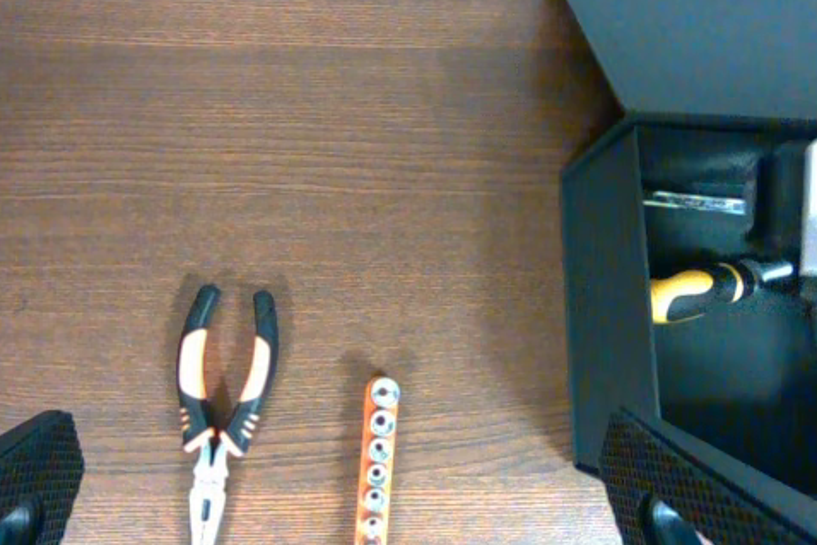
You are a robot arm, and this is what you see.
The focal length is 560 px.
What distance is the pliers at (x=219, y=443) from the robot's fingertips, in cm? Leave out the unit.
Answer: 23.1
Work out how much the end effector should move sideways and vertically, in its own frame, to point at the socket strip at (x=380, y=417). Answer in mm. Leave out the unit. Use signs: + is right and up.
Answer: [20, -150]
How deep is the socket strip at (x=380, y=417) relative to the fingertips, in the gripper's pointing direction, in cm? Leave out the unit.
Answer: 16.1
